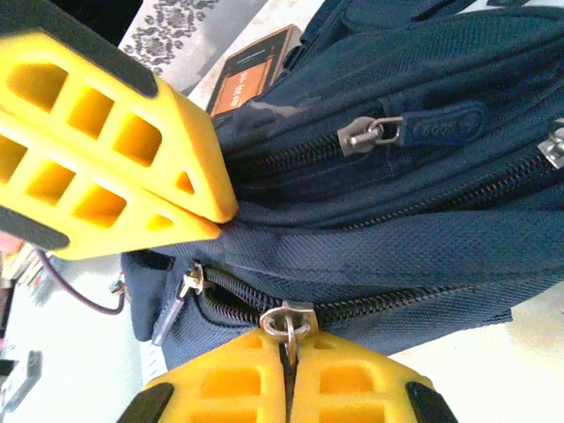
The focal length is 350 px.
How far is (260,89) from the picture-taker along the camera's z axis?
0.405m

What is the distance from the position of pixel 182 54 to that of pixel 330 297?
0.618 m

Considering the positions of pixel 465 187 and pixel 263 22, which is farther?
pixel 263 22

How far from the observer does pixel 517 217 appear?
8.1 cm

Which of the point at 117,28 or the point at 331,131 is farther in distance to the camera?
the point at 117,28

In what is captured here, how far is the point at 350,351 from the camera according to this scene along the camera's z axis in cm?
7.6

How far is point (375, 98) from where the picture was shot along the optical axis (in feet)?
0.324

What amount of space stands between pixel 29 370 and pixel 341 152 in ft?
2.272

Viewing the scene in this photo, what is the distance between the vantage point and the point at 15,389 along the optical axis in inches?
21.93

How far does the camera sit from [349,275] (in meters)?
0.082

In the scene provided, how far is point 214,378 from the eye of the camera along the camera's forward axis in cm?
6.9

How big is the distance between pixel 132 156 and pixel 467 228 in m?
0.083

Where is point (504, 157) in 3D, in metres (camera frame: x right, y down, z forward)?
(0.060, -0.016, 0.093)

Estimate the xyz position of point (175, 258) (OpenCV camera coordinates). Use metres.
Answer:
(-0.036, 0.015, 0.118)

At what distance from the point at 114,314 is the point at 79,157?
1.272 ft

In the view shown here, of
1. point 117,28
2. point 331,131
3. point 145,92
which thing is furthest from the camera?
point 117,28

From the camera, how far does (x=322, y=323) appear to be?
9.0 centimetres

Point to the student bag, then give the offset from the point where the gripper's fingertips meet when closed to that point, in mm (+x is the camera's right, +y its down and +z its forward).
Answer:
[423, 237], offset (33, -30, -10)
